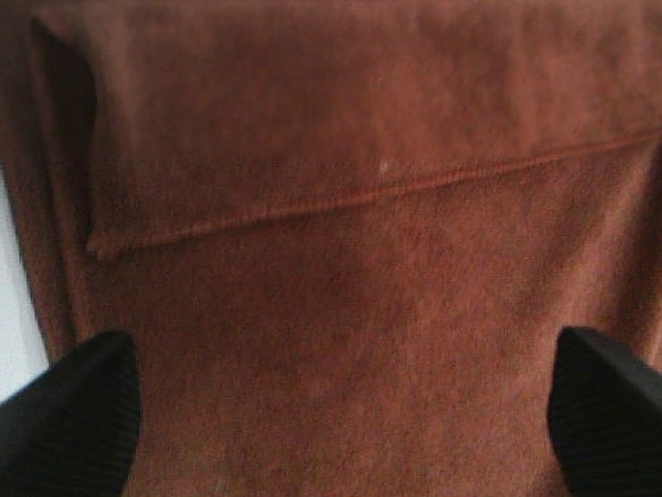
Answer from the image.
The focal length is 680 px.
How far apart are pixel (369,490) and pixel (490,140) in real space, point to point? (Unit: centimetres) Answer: Looks like 13.2 centimetres.
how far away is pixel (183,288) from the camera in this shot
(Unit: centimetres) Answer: Close to 20.1 centimetres.
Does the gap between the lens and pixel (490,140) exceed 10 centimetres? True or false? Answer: True.
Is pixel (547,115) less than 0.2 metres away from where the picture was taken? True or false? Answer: False.
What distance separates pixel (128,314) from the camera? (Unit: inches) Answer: Roughly 7.6 inches from the viewpoint.
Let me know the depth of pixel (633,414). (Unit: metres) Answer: Looks like 0.094 metres.
